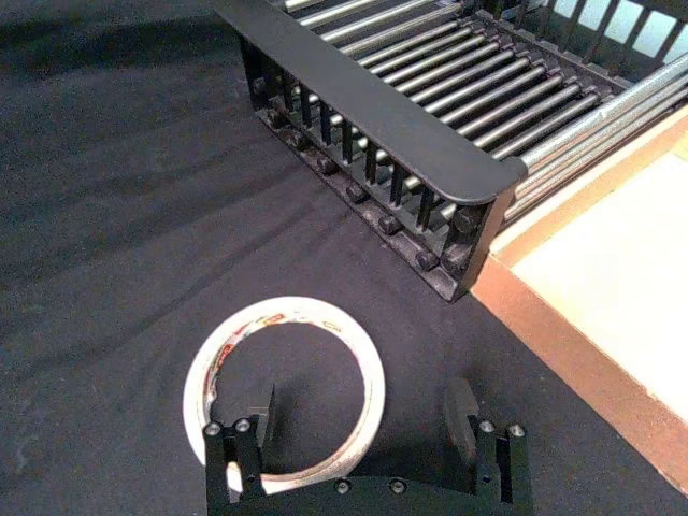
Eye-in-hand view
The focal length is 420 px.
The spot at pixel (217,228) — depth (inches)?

Approximately 10.4 inches.

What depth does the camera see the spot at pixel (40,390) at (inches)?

Approximately 8.1 inches.

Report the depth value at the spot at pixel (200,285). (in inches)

Approximately 9.4 inches.

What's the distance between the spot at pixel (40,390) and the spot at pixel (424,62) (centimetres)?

Approximately 34.0 centimetres.

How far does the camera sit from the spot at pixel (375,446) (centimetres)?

Approximately 18.8 centimetres.

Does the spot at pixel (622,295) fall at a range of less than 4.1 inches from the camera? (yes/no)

No.

